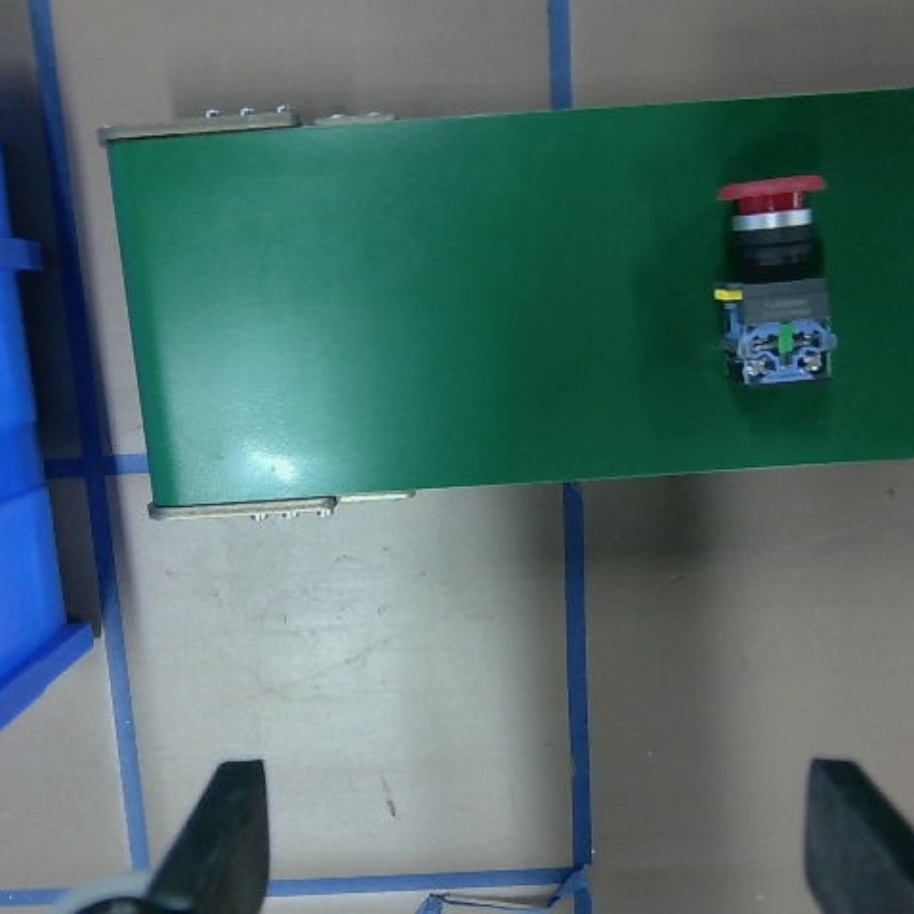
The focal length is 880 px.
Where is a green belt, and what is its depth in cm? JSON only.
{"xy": [472, 283], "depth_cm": 36.2}
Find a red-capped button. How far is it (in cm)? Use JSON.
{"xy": [775, 283], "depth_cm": 34.7}
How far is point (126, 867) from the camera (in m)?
0.48
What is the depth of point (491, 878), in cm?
48.1
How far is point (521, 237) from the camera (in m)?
0.36
